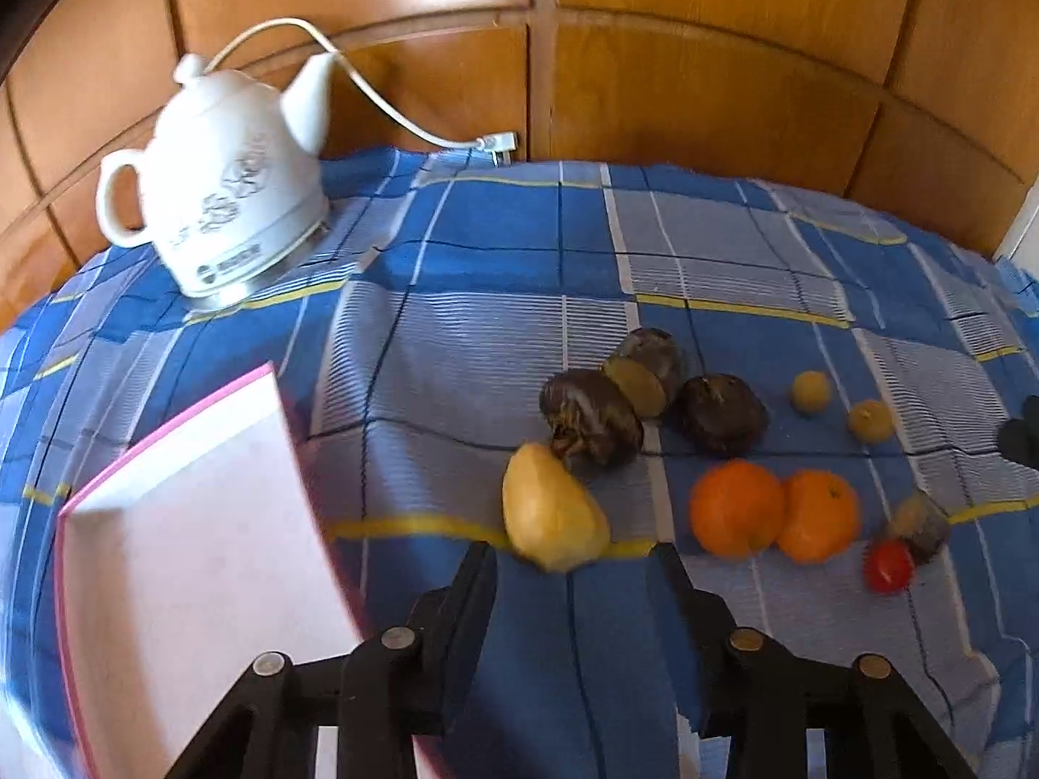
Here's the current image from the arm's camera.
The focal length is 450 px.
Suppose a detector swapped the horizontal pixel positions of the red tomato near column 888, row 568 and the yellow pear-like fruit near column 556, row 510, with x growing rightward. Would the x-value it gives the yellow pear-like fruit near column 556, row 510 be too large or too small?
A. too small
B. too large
B.
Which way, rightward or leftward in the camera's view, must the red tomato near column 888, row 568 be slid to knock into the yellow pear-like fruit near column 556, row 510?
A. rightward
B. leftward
B.
